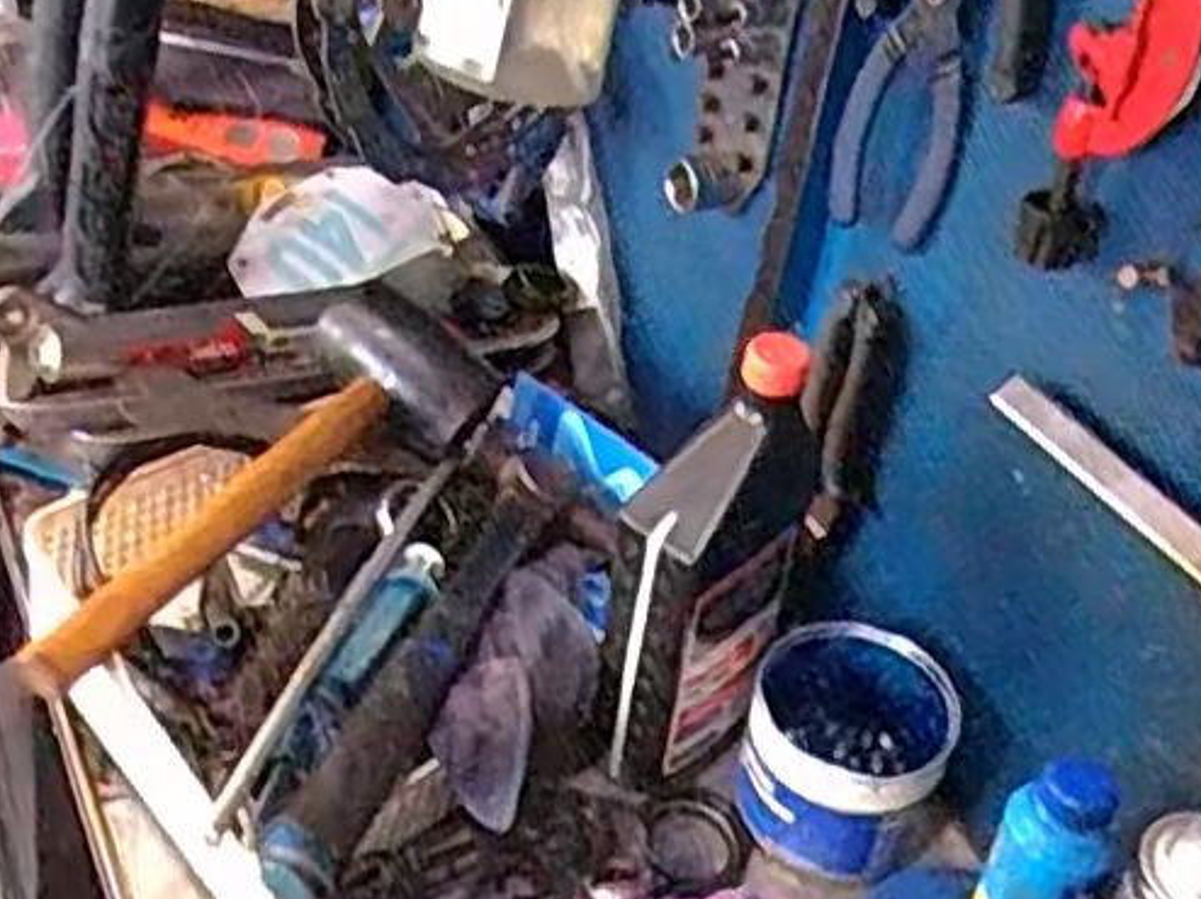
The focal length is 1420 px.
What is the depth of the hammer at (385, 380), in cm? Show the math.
Edge pixels: (11, 668), (490, 367)
Physical span across the view ~ 31.4 cm
Span in the image = sqrt((490 - 11)**2 + (668 - 367)**2) = 566 px
Depth = focal length * physical span / span in the image = 1420 * 31.4 / 566 = 78.8 cm
